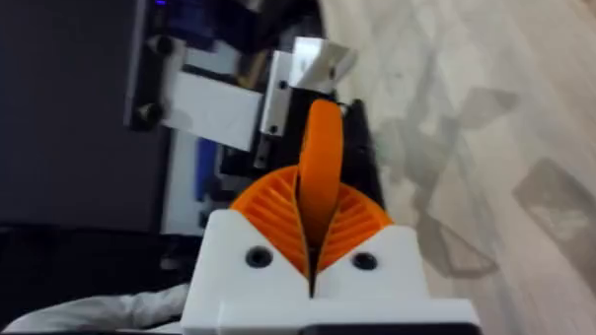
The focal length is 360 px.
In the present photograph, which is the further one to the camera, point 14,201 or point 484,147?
point 14,201

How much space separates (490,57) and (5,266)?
1.843 metres

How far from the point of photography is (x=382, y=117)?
0.525 meters

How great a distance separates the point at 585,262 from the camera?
9.61 inches

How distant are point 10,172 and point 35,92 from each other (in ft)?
1.245

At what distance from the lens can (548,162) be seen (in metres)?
0.281

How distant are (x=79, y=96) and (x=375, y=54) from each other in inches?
64.43

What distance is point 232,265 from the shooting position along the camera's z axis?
0.140 m

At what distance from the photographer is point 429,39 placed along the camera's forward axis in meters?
0.447

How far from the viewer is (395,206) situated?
462mm

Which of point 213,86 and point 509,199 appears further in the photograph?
point 213,86

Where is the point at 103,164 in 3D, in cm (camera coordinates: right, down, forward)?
(-94.3, -1.7, 175.5)

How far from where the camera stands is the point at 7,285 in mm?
1450

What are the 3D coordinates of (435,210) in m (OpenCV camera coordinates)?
(0.150, 0.047, 0.391)

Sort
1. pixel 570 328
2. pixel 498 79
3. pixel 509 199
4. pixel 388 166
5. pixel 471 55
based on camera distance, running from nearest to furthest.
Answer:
pixel 570 328, pixel 509 199, pixel 498 79, pixel 471 55, pixel 388 166

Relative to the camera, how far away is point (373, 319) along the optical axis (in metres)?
0.114

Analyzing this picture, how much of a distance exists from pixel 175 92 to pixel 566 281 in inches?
14.06

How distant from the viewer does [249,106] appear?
0.347 m

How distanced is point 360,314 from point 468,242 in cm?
26.8

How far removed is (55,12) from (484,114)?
1.957m

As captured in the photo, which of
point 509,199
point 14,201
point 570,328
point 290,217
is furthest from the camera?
point 14,201

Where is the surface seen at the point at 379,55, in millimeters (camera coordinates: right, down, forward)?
(127, -175, 559)

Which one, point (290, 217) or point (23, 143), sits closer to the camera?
point (290, 217)
